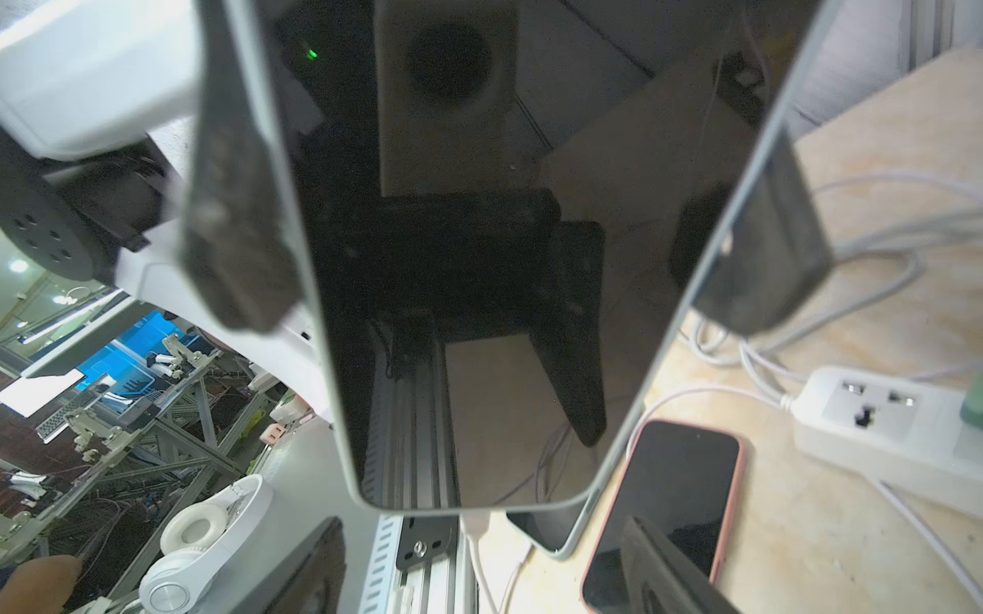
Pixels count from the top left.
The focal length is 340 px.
- The white power strip at pixel x=878, y=419: how far in front of the fingers, along the direction the hand points (meters)?
- 0.088 meters.
- Is the white power strip at pixel x=878, y=419 leftward or rightward of the gripper?
- Right.
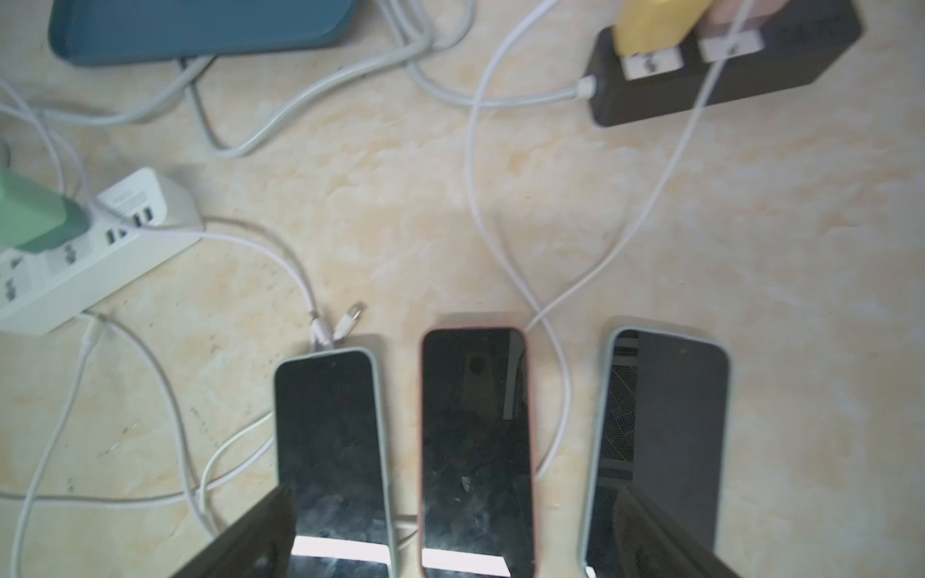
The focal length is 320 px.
- The pink-cased phone at pixel x=475, y=440: how far in front of the fingers, along the direction the hand points (meters)?
- 0.083 meters.
- Is the pink-cased phone at pixel x=475, y=440 leftward or rightward of the gripper?
- Right.
